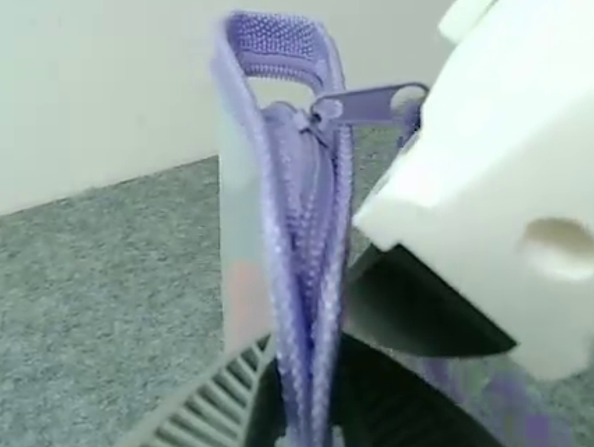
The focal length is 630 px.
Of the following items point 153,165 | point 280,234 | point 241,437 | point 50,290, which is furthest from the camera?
point 153,165

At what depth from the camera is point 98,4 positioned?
43.1 cm

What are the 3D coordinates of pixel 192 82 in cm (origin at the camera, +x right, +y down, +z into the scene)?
(-7.8, -10.5, 48.3)

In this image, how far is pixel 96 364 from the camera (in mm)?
362

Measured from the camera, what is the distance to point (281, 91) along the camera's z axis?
0.51 m

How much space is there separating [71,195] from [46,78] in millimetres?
92

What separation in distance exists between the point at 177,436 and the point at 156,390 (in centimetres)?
26.1

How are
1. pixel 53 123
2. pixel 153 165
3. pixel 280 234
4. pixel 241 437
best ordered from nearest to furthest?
pixel 241 437 → pixel 280 234 → pixel 53 123 → pixel 153 165

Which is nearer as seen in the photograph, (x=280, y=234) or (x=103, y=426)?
(x=280, y=234)

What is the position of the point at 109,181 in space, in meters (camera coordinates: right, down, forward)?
(-0.145, -0.032, 0.502)

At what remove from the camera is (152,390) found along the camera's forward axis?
34.3cm

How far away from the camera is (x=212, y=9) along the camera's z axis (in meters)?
0.46

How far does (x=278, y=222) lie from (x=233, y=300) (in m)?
0.27

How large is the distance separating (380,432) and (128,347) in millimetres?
294

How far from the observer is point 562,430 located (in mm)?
294

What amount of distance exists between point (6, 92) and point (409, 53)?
30.9 centimetres

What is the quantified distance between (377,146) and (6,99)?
0.27 m

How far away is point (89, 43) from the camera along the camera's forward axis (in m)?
0.44

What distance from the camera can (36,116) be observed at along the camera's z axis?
45.7 centimetres

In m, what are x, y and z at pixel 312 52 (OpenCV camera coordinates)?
(0.004, -0.048, 0.179)

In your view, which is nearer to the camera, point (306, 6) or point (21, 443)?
point (21, 443)

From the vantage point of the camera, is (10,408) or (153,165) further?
(153,165)

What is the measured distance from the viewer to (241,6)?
463 millimetres
